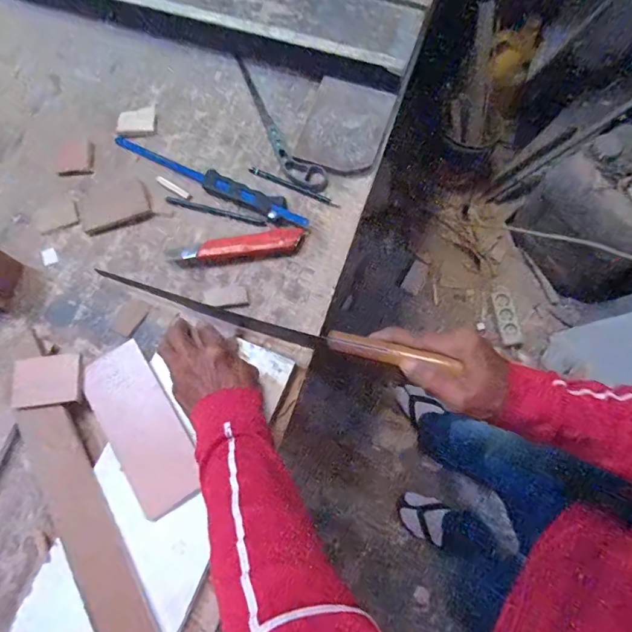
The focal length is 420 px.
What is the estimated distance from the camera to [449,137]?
50.62 inches

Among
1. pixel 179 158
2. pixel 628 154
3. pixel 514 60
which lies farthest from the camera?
pixel 514 60

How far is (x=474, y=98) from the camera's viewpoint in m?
1.209

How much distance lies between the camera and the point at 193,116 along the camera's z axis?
621 mm

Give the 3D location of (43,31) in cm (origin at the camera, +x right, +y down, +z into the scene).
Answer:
(-42.8, -44.6, 66.2)

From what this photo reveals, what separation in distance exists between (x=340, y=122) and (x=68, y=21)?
0.470 m

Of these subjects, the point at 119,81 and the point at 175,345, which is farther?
the point at 119,81

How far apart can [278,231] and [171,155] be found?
0.664 feet

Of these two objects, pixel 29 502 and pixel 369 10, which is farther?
pixel 369 10

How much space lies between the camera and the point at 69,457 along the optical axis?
18.05 inches

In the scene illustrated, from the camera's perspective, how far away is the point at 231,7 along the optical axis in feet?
2.125

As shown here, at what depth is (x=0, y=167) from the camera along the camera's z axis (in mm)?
606

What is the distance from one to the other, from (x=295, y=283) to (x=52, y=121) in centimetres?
44.5

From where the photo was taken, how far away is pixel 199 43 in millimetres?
658

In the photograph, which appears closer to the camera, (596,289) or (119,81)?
(119,81)

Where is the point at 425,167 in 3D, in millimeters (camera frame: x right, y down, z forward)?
(346, -471, 1339)

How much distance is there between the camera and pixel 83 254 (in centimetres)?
55.5

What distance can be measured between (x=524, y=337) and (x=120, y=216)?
1.109 metres

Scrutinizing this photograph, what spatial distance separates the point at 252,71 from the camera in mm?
635

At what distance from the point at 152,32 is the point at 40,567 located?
0.747 metres

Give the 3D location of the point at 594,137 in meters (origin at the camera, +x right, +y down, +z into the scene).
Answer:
(0.709, -0.454, 1.072)

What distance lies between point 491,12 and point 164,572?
4.509ft

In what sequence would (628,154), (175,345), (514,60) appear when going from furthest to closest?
(514,60) → (628,154) → (175,345)
